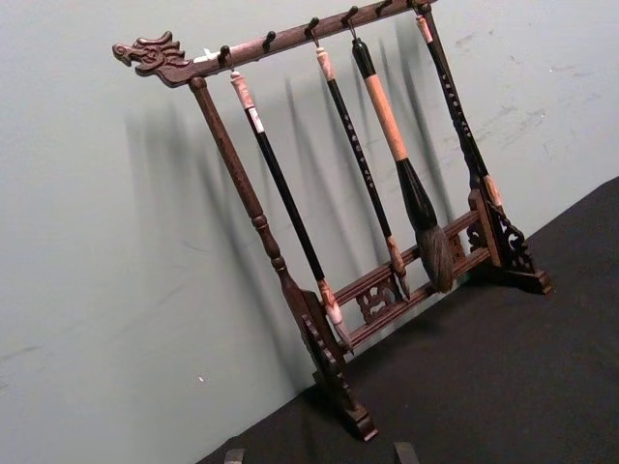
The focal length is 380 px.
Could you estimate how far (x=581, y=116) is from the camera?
56.2 centimetres

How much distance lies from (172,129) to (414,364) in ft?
1.076

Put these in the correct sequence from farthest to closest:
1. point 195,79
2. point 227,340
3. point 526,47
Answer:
point 526,47
point 227,340
point 195,79

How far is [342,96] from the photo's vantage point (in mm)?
404

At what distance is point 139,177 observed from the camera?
1.120 feet

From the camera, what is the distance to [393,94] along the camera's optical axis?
444mm

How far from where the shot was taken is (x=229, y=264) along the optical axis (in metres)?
0.383

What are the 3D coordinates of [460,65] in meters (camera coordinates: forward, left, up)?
(0.477, -0.189, 0.203)

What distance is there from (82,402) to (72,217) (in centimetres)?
18.1

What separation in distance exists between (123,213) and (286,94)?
0.187 metres

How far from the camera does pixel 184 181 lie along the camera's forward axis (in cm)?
35.4

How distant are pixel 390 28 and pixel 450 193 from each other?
8.34 inches

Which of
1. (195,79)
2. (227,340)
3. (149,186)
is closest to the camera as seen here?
(195,79)

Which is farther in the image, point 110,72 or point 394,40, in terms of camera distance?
point 394,40

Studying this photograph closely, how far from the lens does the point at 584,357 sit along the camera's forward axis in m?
0.332

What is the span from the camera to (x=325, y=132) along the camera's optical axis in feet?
1.266

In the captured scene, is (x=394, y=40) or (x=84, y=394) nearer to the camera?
(x=84, y=394)

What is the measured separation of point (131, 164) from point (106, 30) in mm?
110

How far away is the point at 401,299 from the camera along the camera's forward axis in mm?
355

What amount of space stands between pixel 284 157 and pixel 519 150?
0.353 metres

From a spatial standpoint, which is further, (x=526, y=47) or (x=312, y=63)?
(x=526, y=47)

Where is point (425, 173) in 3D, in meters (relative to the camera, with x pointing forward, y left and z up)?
(0.471, -0.141, 0.065)

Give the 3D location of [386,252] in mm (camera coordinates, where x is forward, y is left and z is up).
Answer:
(437, -86, -30)
